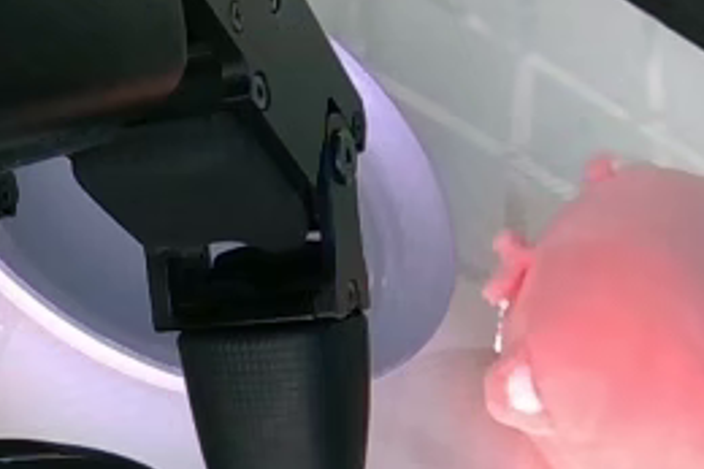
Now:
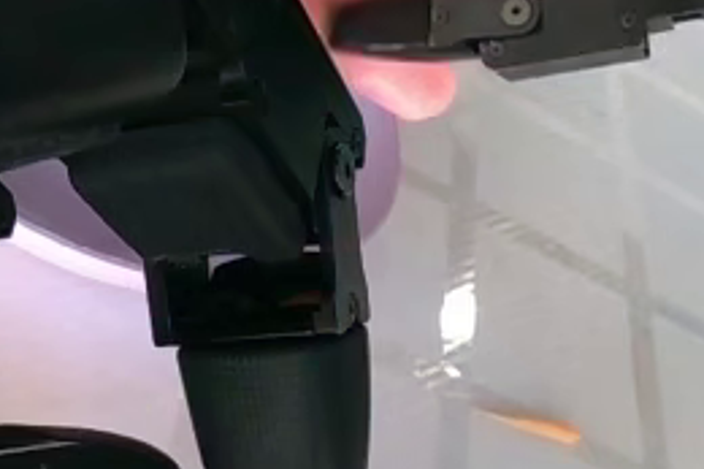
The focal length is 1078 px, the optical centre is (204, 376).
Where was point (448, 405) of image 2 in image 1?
out of view
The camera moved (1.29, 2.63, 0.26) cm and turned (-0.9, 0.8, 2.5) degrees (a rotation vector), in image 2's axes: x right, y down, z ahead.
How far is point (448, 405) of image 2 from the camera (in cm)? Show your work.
In image 1: out of view, so can't triangulate
Estimated depth ≈ 36.6 cm
